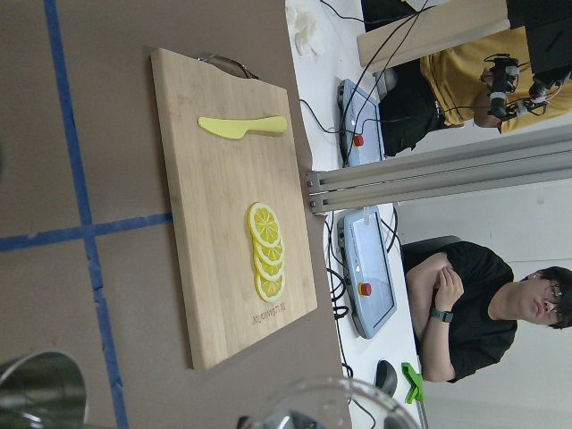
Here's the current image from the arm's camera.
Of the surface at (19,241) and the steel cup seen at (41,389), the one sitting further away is the surface at (19,241).
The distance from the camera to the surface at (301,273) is 58.7cm.
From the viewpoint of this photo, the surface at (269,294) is 51.1cm away.
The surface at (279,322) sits 52.8cm from the camera.
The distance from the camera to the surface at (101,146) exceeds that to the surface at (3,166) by 6.9cm.
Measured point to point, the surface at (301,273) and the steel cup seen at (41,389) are 46.4cm apart.
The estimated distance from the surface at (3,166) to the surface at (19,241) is 5.6cm.
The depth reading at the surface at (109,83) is 38.2cm.
